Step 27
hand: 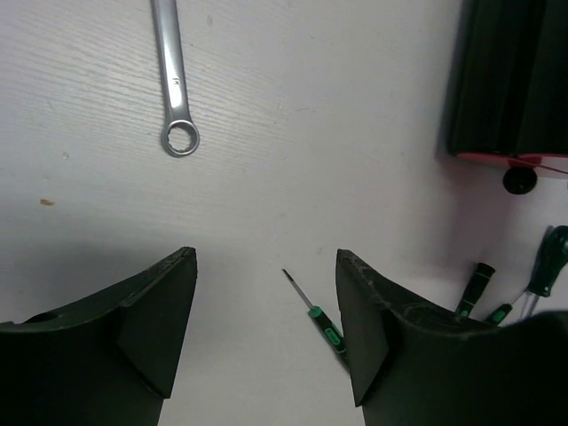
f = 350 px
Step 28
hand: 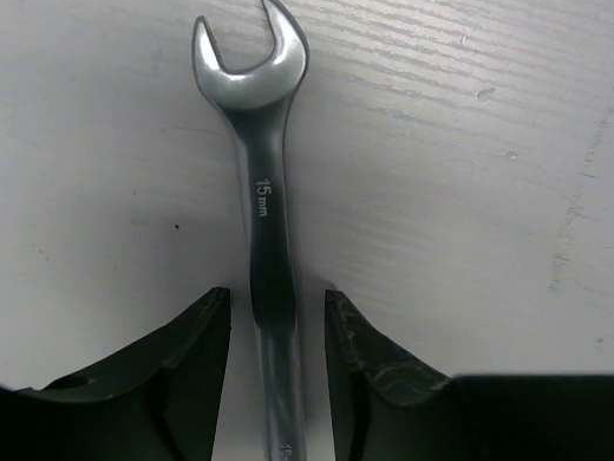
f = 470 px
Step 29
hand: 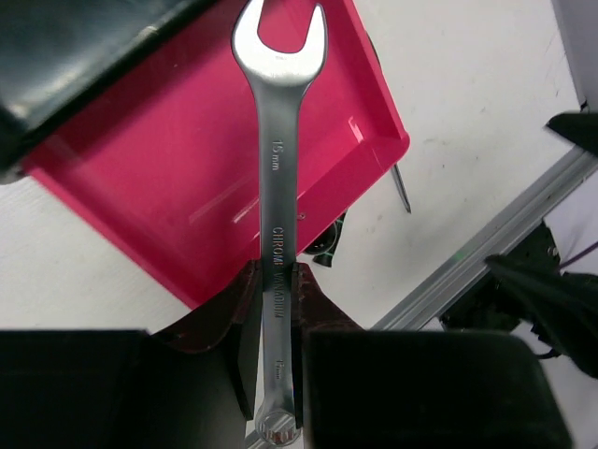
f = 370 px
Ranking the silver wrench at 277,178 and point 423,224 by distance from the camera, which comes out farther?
Point 423,224.
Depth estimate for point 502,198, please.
466 mm.
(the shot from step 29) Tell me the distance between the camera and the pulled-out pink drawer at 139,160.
193 mm.
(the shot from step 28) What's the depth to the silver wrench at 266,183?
132 mm.
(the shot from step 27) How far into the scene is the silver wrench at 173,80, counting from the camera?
218 mm.
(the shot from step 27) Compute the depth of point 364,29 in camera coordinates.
281 mm.
